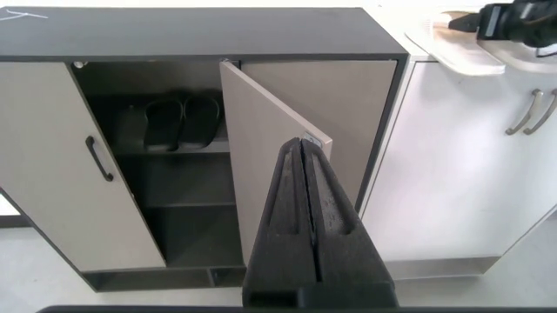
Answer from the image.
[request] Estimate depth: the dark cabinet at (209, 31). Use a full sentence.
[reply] The distance from the camera to the dark cabinet at (209, 31) is 40.9 cm.
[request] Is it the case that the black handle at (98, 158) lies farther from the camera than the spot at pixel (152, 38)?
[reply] Yes
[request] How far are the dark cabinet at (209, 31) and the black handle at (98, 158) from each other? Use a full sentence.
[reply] The distance separating the dark cabinet at (209, 31) and the black handle at (98, 158) is roughly 27.0 cm.
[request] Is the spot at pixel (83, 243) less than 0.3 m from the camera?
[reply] No
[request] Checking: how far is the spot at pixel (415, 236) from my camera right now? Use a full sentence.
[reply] The camera sees the spot at pixel (415, 236) at a depth of 67.4 cm.
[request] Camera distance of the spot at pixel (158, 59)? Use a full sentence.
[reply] From the lens, the spot at pixel (158, 59) is about 34.4 cm away.
